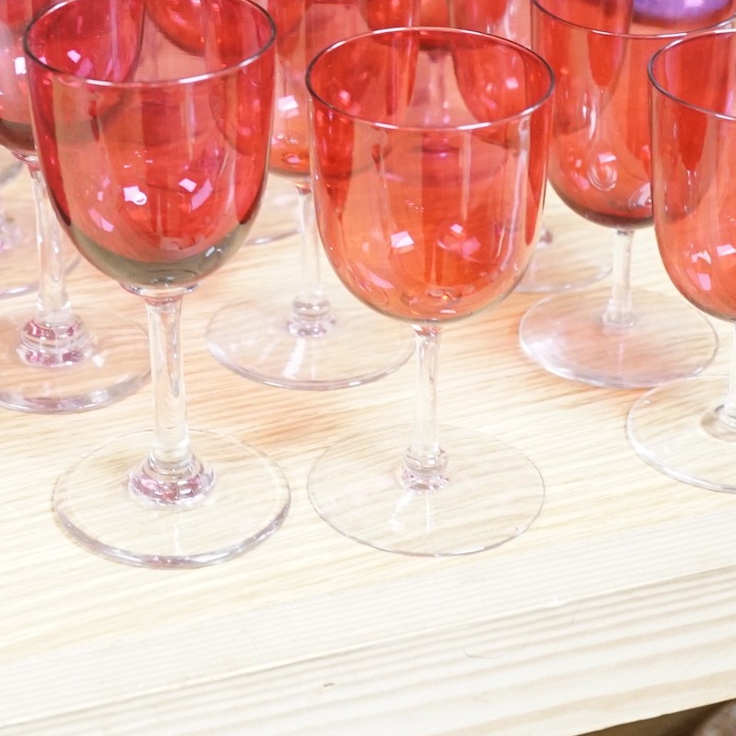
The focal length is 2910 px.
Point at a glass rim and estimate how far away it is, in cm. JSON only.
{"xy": [461, 39], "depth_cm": 75.2}
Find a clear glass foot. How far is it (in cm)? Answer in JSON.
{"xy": [171, 502], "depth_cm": 75.6}
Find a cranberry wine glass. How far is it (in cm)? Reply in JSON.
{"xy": [161, 235], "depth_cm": 72.2}
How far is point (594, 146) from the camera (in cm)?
78.0
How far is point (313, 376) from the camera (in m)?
0.81
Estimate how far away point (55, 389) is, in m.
0.81
